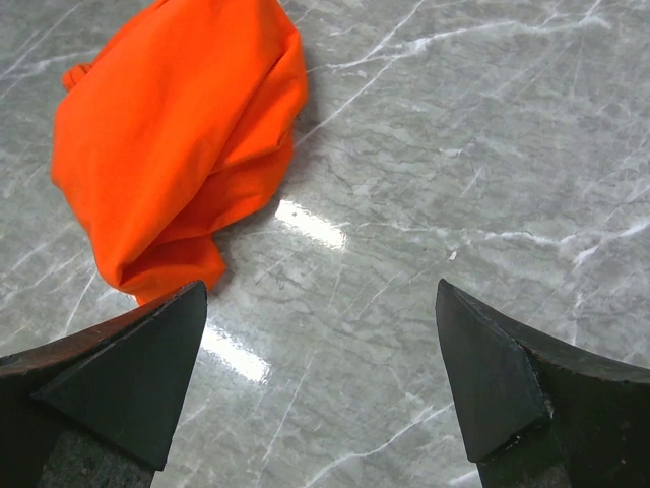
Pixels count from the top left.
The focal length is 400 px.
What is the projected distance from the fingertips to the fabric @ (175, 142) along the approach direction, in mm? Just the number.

147

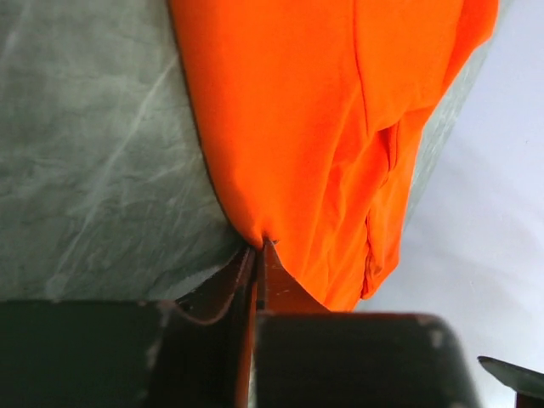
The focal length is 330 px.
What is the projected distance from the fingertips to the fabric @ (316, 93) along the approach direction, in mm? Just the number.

33

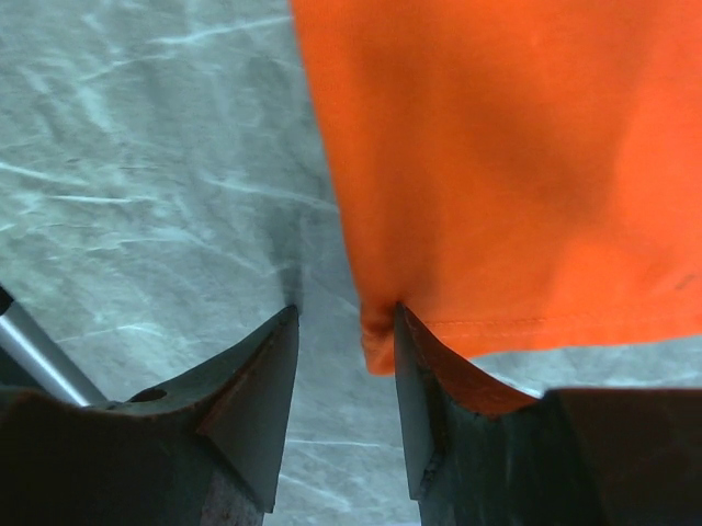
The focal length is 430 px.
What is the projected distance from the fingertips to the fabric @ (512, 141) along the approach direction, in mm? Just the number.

11

